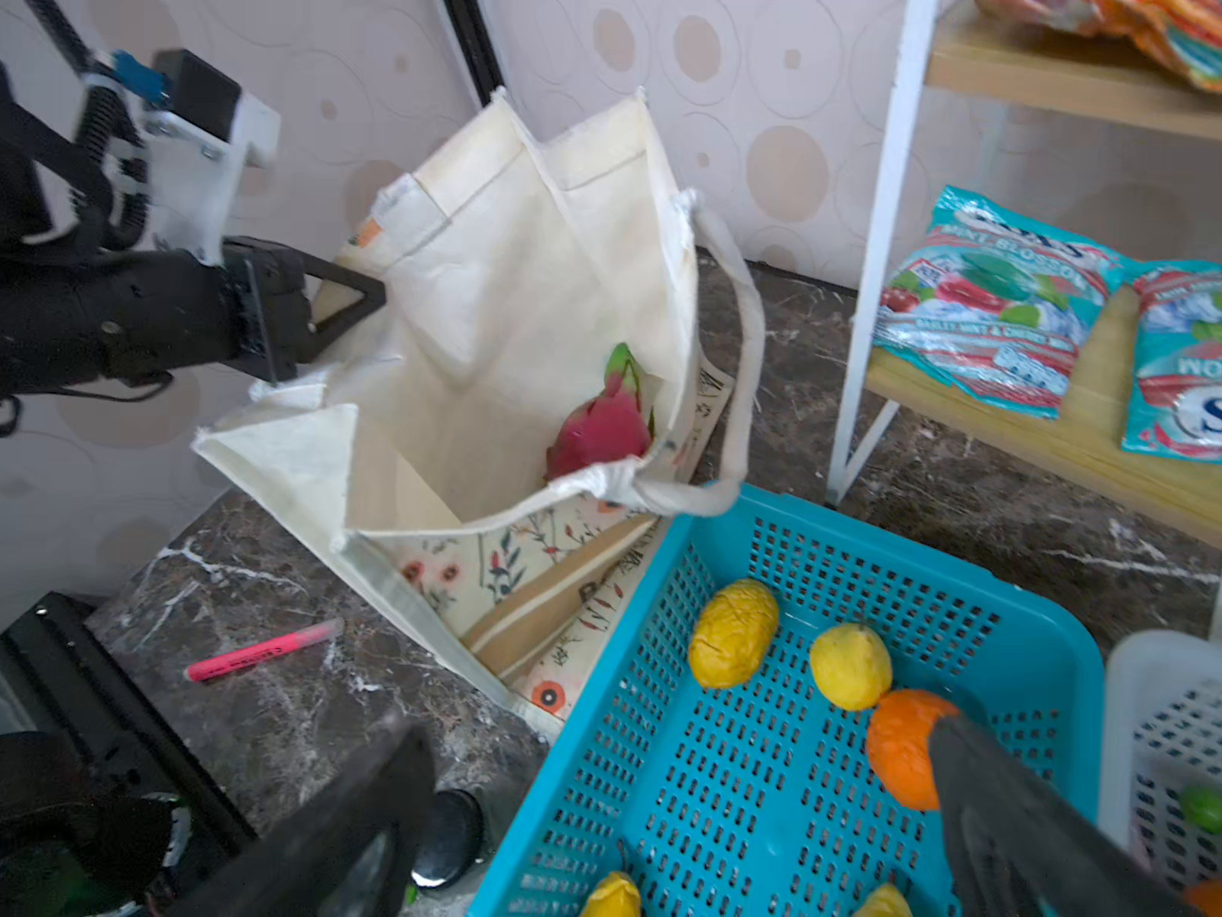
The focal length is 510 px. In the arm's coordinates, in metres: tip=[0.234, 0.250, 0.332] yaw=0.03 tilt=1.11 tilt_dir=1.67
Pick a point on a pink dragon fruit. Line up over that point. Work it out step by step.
Pink dragon fruit: at (608, 428)
Where the gripper would land: (737, 832)
Error right in the picture ≈ -0.089 m
Error up in the picture ≈ 0.267 m
Picture right, in the arm's axes = (cos(yaw), sin(yaw)) = (cos(0.03), sin(0.03)) = (1.000, 0.030)
Picture up, in the arm's axes = (-sin(yaw), cos(yaw)) = (-0.030, 1.000)
Move = error right × picture right + error up × picture up = -0.089 × (1.000, 0.030) + 0.267 × (-0.030, 1.000) = (-0.097, 0.264) m
Target = tip + move = (0.234, 0.250) + (-0.097, 0.264) = (0.137, 0.514) m
Length of the move = √((-0.097)² + 0.264²) = 0.281 m
Lined up before moving (within 0.02 m)? 0.281 ≥ 0.02, so no
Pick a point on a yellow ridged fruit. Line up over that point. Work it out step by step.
Yellow ridged fruit: at (618, 886)
Where the gripper would land: (737, 832)
Error right in the picture ≈ -0.074 m
Error up in the picture ≈ -0.027 m
Picture right, in the arm's axes = (cos(yaw), sin(yaw)) = (cos(0.03), sin(0.03)) = (1.000, 0.030)
Picture up, in the arm's axes = (-sin(yaw), cos(yaw)) = (-0.030, 1.000)
Move = error right × picture right + error up × picture up = -0.074 × (1.000, 0.030) + (-0.027) × (-0.030, 1.000) = (-0.073, -0.029) m
Target = tip + move = (0.234, 0.250) + (-0.073, -0.029) = (0.161, 0.221) m
Length of the move = √((-0.073)² + (-0.029)²) = 0.079 m
Lined up before moving (within 0.02 m)? 0.079 ≥ 0.02, so no
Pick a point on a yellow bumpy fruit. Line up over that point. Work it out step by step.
Yellow bumpy fruit: at (735, 628)
Where the gripper would land: (737, 832)
Error right in the picture ≈ 0.008 m
Error up in the picture ≈ 0.112 m
Picture right, in the arm's axes = (cos(yaw), sin(yaw)) = (cos(0.03), sin(0.03)) = (1.000, 0.030)
Picture up, in the arm's axes = (-sin(yaw), cos(yaw)) = (-0.030, 1.000)
Move = error right × picture right + error up × picture up = 0.008 × (1.000, 0.030) + 0.112 × (-0.030, 1.000) = (0.005, 0.112) m
Target = tip + move = (0.234, 0.250) + (0.005, 0.112) = (0.239, 0.362) m
Length of the move = √(0.005² + 0.112²) = 0.112 m
Lined up before moving (within 0.02 m)? 0.112 ≥ 0.02, so no
